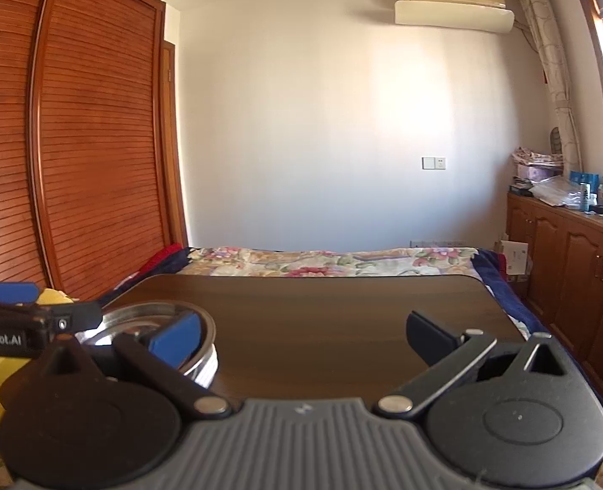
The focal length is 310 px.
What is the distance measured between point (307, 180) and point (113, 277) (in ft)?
4.918

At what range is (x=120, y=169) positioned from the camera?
3.606 feet

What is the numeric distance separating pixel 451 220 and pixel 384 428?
2.264m

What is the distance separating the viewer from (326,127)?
2080mm

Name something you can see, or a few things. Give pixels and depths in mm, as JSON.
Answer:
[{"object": "bare table", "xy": [325, 322], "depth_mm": 430}]

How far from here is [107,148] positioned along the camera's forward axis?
1.009m

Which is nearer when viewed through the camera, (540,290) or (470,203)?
(540,290)

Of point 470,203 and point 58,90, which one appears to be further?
point 470,203

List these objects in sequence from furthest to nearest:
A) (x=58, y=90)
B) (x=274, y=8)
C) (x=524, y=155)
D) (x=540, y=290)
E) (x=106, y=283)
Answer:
(x=274, y=8)
(x=524, y=155)
(x=540, y=290)
(x=106, y=283)
(x=58, y=90)

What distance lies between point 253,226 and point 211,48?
1502mm

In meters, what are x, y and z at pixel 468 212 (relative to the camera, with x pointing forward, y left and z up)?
(2.001, -1.187, 0.226)

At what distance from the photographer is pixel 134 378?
0.069 metres

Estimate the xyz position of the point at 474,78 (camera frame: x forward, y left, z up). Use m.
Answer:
(1.739, -1.216, 1.176)

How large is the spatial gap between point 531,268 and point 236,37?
104.87 inches

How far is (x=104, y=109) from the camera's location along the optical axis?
0.962 metres

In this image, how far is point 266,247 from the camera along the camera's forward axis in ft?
7.874

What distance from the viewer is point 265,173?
88.84 inches

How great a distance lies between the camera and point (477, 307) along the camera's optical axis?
1.367ft
